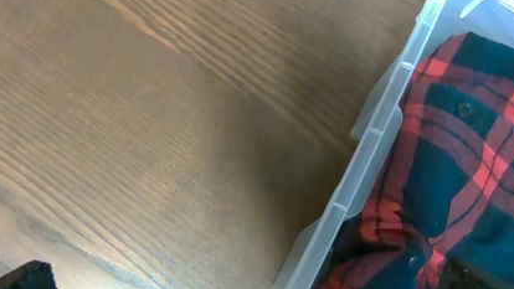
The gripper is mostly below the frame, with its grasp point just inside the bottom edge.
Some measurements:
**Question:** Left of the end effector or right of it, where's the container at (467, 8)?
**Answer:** Right

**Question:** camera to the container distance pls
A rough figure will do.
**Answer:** 11 inches

